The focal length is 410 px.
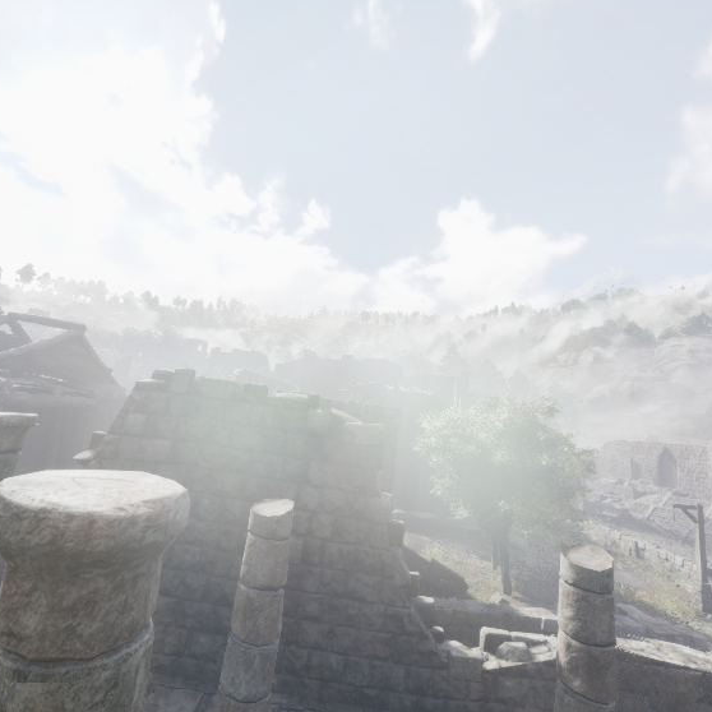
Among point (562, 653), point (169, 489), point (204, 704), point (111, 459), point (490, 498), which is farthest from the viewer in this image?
point (490, 498)

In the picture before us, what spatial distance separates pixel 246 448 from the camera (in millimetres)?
7381

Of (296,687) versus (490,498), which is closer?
(296,687)

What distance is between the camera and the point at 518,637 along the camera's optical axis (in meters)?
7.40

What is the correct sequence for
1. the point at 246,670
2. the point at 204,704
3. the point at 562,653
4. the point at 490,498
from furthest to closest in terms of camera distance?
the point at 490,498 → the point at 204,704 → the point at 562,653 → the point at 246,670

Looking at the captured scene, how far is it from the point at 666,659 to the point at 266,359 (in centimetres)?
7183

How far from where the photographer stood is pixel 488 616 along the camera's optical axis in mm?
13351

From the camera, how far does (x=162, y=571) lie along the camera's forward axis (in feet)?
23.0

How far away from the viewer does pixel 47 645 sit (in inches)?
49.0

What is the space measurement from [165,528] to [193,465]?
6.43 metres

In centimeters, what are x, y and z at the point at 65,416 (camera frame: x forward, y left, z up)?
(2003, 1436, -305)

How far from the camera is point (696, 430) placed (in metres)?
75.8

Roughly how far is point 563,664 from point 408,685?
10.8ft

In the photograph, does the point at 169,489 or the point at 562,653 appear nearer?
the point at 169,489

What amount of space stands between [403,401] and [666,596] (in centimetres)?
1909

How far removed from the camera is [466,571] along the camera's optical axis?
20314mm

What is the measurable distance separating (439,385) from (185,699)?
2093 inches

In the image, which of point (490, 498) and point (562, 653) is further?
point (490, 498)

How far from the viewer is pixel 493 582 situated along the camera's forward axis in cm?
1914

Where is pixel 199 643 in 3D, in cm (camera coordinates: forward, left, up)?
(683, 256, -470)

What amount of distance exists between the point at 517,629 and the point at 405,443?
20046 millimetres

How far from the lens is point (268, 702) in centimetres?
448

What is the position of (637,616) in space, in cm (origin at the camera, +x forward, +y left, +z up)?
(1444, -949, -885)
